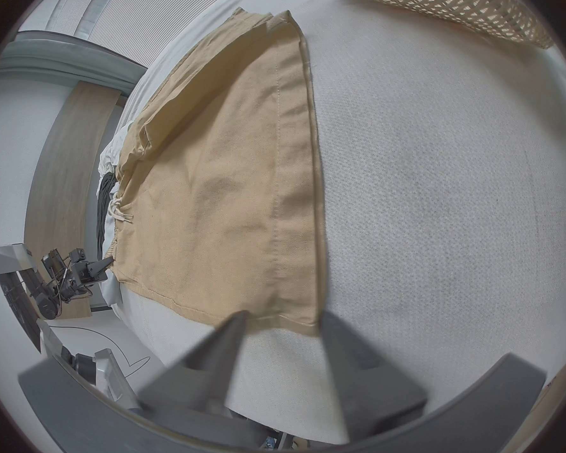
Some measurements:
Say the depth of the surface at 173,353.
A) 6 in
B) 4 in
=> A)
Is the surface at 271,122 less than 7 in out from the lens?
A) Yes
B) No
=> A)
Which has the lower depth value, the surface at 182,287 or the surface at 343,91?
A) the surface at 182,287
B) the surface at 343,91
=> B)
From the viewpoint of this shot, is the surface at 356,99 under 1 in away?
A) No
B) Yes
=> A)
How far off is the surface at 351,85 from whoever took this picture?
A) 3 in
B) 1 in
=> A)
